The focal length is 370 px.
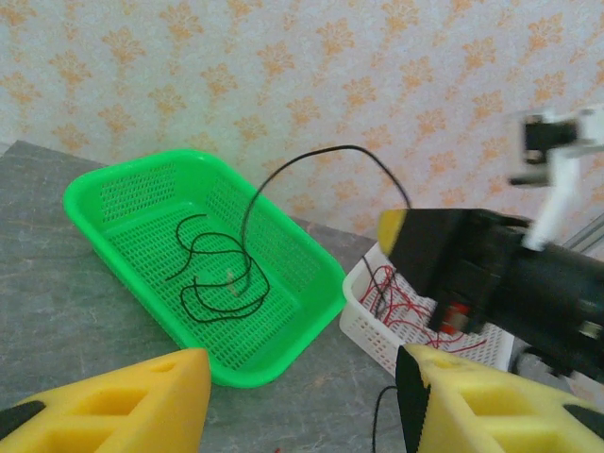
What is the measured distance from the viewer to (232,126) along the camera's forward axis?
2.078ft

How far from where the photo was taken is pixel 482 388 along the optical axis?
7.0cm

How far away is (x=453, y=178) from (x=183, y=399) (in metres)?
0.738

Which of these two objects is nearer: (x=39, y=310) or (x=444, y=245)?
(x=444, y=245)

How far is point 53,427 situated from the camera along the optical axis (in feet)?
0.198

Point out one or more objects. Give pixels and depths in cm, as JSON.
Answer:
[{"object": "green basket", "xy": [241, 375], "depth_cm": 39.6}, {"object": "white basket", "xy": [363, 319], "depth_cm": 53.9}]

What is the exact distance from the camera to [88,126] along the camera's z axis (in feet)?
2.045

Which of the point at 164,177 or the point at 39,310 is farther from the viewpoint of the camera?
the point at 164,177

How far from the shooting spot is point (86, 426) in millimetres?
60

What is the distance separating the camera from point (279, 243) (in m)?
0.610

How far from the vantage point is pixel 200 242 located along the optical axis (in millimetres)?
621

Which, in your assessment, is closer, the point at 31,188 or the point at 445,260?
the point at 445,260

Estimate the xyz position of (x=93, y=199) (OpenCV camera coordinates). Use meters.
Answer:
(-0.285, -0.039, 0.517)

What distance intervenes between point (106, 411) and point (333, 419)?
0.493m

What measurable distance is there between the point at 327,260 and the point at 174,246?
246 mm

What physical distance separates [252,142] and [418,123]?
291 millimetres

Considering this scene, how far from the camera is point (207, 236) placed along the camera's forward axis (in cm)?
63.5

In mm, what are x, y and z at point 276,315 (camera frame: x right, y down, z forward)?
(-32, 138, 580)
